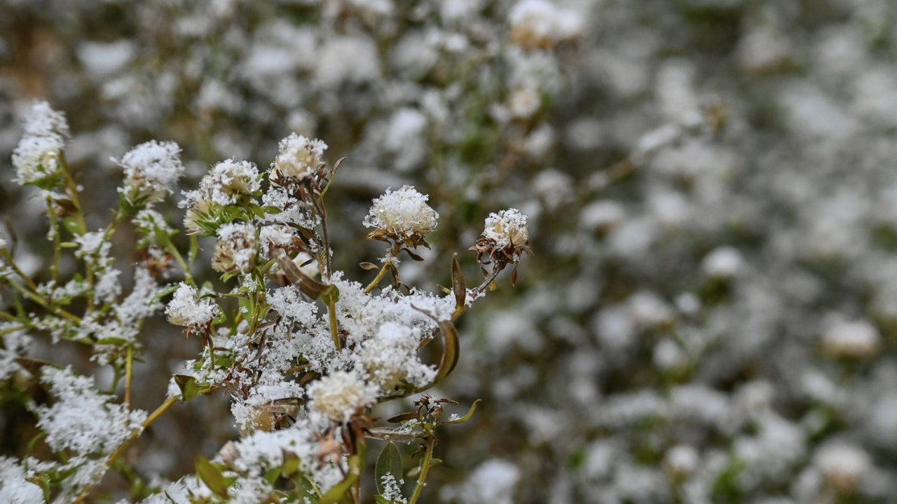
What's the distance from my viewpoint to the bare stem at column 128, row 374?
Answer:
16.7 centimeters
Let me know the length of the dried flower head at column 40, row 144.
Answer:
1.7 centimeters
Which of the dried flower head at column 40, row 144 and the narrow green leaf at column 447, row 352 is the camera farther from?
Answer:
The dried flower head
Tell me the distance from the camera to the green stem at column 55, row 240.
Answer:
17.8 centimeters
